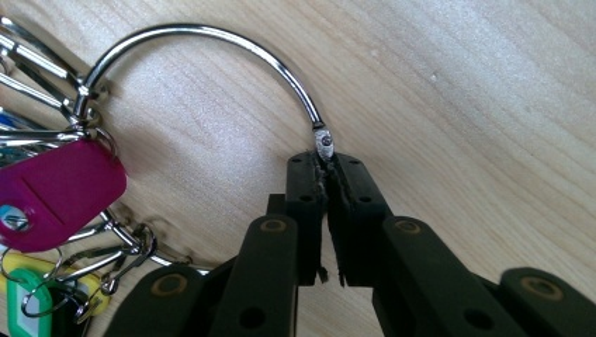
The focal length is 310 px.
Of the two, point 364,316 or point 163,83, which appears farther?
point 364,316

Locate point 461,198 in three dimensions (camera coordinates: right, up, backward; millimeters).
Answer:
(59, -11, -109)

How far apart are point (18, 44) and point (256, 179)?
0.084 m

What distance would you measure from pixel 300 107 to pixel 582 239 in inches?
4.57

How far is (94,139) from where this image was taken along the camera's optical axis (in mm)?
102

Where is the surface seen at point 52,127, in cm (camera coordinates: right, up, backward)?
(-8.5, 1.4, -10.5)

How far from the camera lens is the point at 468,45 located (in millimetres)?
92

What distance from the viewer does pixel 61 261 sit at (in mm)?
122

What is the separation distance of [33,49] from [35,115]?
0.87 inches

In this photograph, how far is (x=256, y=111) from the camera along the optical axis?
0.332 feet

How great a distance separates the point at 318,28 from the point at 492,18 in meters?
0.051

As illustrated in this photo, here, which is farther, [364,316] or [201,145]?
[364,316]

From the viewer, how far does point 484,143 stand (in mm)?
102

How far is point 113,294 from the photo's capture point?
12.3cm

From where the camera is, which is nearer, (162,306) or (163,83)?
(162,306)

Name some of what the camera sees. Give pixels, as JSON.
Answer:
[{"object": "key ring", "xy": [235, 40]}]

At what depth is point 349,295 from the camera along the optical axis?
12.6 centimetres

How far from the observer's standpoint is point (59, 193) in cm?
8.8
